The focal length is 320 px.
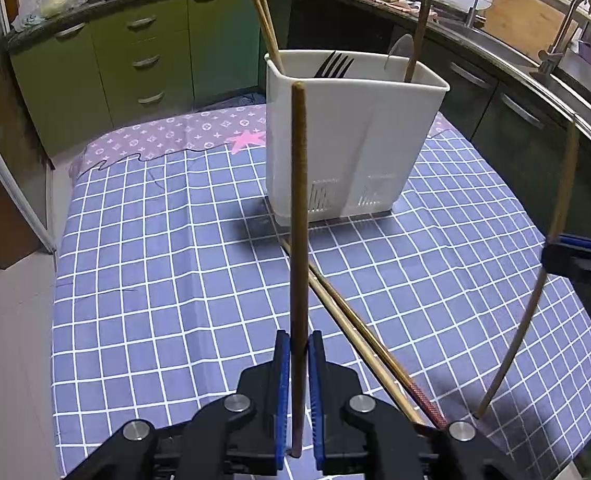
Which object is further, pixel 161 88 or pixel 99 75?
pixel 161 88

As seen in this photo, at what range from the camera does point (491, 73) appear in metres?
0.663

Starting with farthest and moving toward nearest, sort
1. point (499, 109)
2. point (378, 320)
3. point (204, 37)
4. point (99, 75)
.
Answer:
point (204, 37) → point (99, 75) → point (499, 109) → point (378, 320)

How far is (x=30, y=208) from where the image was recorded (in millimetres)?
906

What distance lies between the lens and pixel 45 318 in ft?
3.029

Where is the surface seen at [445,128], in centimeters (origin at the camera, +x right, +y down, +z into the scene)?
(25.8, -19.7, 49.0)

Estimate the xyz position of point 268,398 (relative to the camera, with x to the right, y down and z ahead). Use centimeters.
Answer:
(-0.8, 4.4, 8.2)

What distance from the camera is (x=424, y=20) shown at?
0.727 ft

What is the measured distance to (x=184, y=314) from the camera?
256 millimetres

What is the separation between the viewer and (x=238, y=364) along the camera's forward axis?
23.5 centimetres

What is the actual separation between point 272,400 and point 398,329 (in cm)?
21.0

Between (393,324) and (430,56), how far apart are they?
90.1 cm

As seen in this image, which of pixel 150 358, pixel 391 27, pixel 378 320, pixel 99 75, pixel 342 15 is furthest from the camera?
pixel 99 75

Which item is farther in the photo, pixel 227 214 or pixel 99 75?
pixel 99 75

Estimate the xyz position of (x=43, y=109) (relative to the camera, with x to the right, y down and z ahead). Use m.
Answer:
(-1.220, -0.664, 1.112)

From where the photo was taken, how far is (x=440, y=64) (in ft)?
2.592

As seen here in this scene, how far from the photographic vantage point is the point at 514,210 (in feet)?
1.250

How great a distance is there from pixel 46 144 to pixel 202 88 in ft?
3.045

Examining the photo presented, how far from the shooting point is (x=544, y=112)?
0.577 metres

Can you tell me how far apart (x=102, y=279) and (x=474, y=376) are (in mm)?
359

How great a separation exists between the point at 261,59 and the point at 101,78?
895 mm

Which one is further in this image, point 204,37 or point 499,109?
point 204,37

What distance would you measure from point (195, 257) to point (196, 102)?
168.1 cm
